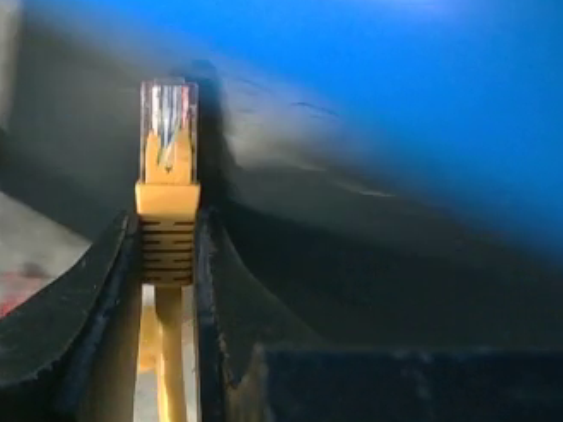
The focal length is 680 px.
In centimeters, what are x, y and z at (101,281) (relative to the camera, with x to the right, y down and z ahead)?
(-2.6, 1.0, 9.6)

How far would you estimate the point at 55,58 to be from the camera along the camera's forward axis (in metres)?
0.162

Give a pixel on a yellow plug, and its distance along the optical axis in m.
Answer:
(168, 134), 0.133 m

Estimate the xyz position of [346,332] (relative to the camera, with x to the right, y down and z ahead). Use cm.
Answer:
(1.3, 2.5, 14.9)

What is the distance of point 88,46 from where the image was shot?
0.157 metres

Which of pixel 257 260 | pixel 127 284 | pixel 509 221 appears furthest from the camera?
pixel 257 260

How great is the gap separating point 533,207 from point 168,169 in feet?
0.223

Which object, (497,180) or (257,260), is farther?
(257,260)

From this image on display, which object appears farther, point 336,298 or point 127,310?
point 336,298

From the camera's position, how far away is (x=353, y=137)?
13.8cm

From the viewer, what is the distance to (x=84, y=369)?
0.232ft

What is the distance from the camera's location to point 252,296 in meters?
0.093

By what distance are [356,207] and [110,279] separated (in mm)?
56

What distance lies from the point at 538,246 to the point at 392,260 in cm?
2.6

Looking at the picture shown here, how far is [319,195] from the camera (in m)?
0.140

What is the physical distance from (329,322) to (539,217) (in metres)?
0.048

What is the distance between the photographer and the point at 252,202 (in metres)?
0.148

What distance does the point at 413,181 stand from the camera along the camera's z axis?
133mm
